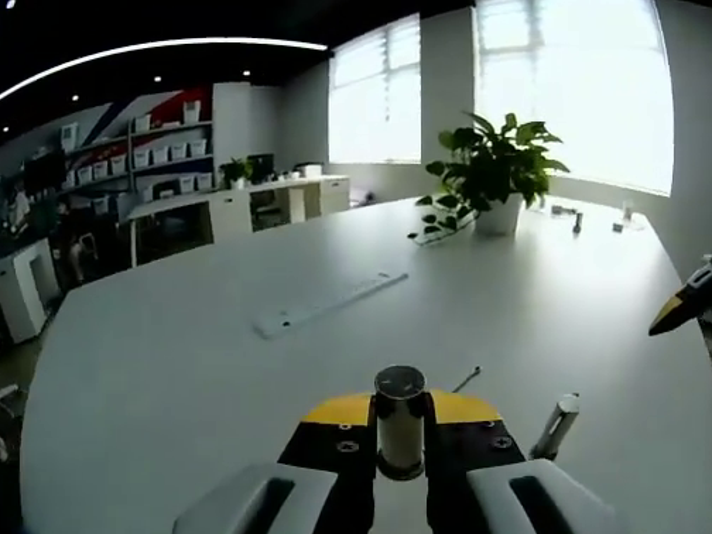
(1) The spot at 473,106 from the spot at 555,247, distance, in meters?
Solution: 2.205
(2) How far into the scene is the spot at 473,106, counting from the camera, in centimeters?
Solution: 227.8
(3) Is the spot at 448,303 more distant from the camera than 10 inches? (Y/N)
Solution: Y
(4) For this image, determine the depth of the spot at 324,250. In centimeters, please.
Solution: 73.2
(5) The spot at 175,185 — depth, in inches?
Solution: 165.0
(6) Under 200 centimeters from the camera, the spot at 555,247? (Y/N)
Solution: Y
